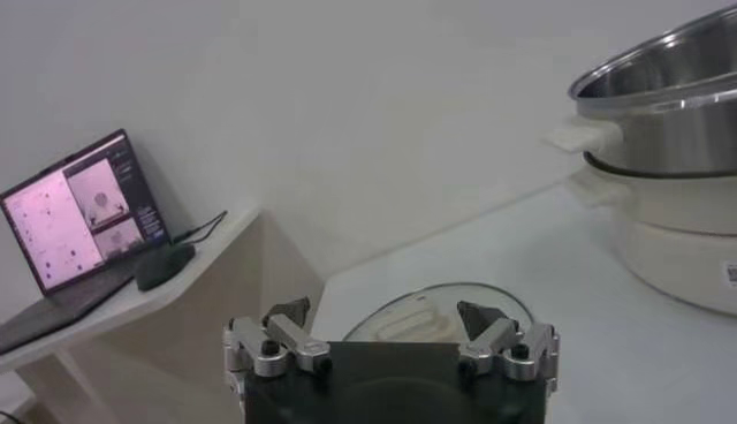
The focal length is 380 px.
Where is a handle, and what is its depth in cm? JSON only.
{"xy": [584, 134], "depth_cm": 34.5}
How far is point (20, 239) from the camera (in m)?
0.79
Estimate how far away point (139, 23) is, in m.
0.67
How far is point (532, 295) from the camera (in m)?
0.48
